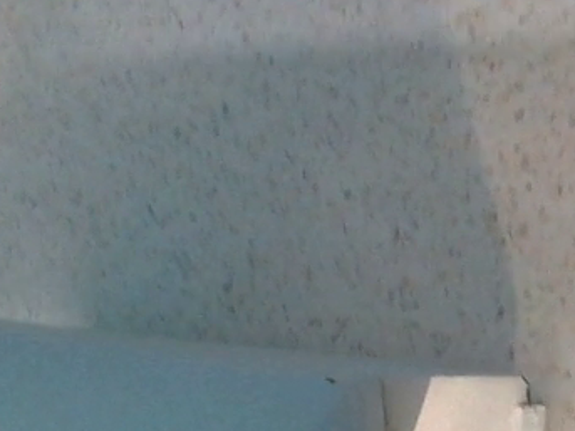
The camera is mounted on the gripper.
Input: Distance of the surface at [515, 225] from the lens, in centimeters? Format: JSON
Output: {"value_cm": 22.3}
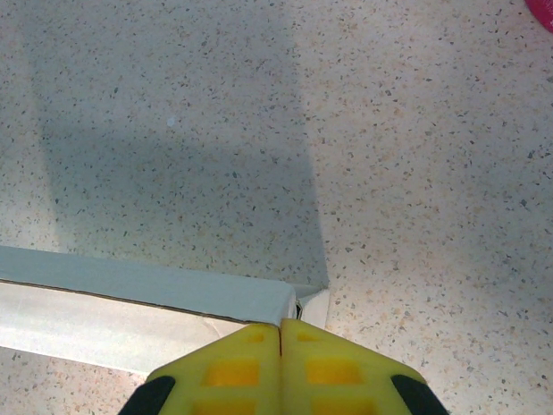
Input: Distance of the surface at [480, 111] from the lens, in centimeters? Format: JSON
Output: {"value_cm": 23.0}
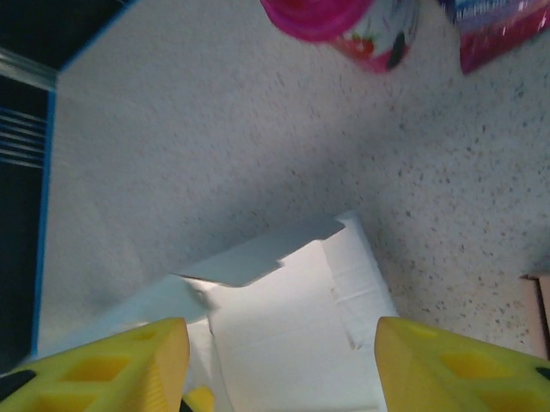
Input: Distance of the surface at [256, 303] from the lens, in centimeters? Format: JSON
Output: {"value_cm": 30.6}
